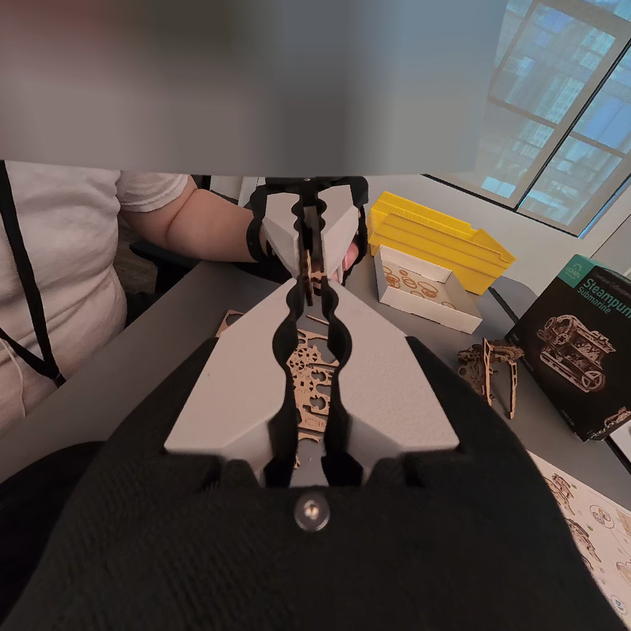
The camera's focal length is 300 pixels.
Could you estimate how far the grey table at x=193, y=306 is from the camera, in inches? ~13.2 in.
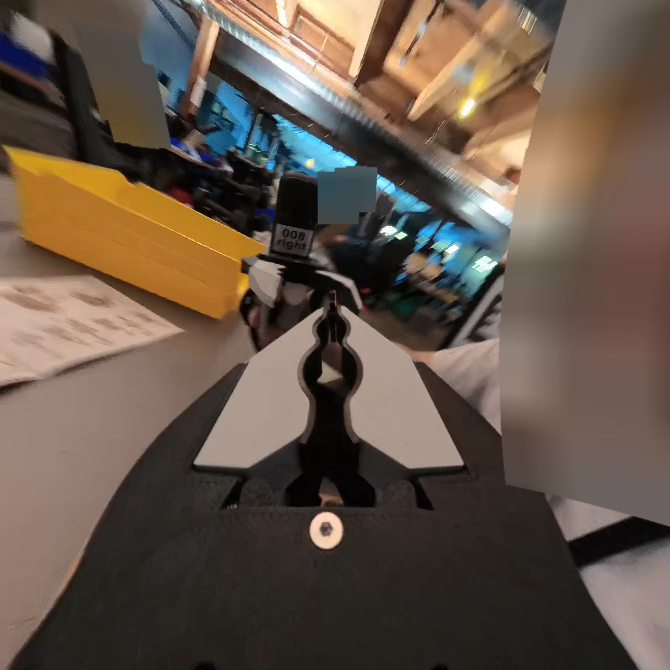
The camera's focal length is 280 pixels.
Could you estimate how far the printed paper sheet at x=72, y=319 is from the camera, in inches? ~11.4 in.
